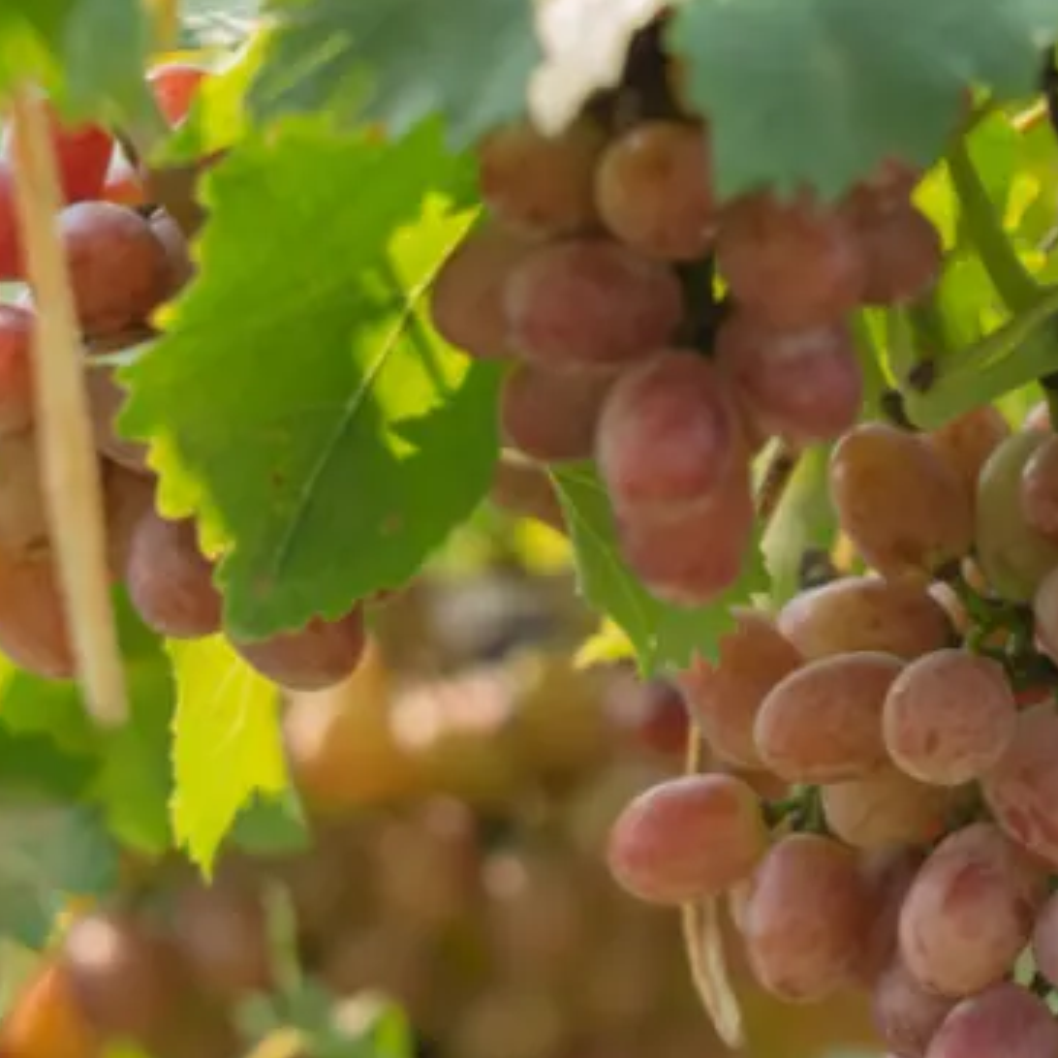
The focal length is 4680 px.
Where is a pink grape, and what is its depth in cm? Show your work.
Pixel: (687, 838)
Edges: (611, 870), (760, 809)
Size in pixels = sqrt((760 - 611)^2 + (870 - 809)^2) = 161 px
Actual size ≈ 2.3 cm
Depth = focal length * actual size / size in pixels = 4680 * 2.3 / 161 = 66.9 cm
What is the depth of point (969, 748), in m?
0.630
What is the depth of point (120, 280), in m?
0.645
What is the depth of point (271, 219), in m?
0.634
